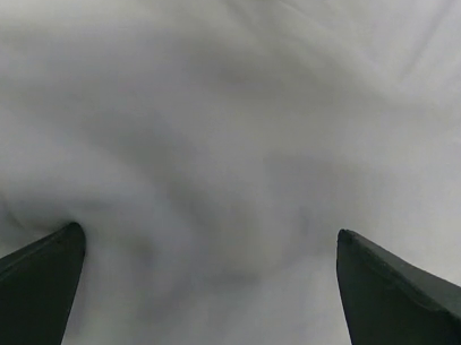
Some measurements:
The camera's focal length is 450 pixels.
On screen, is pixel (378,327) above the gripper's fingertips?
no
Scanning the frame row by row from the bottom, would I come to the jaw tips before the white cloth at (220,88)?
yes
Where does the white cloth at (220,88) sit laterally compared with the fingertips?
0.4 centimetres to the right
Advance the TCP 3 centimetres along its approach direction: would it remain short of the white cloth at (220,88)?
yes
